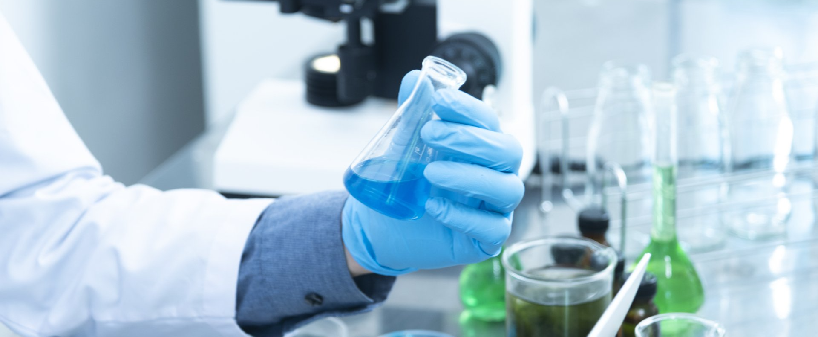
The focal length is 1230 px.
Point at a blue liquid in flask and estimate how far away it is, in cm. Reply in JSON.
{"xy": [388, 188], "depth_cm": 73.1}
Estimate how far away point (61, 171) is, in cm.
90.4
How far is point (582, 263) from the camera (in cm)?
82.1
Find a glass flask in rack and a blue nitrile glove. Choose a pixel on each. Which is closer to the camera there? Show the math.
Glass flask in rack: pixel (664, 216), depth ≈ 85.3 cm
Blue nitrile glove: pixel (456, 178), depth ≈ 73.5 cm
Comparison: 73.5 < 85.3
Closer: blue nitrile glove
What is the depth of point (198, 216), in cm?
91.5
